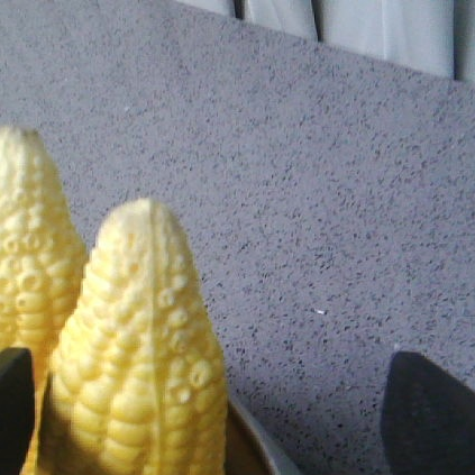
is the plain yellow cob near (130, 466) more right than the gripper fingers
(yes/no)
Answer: No
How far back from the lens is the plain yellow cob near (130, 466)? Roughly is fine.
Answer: About 4 inches
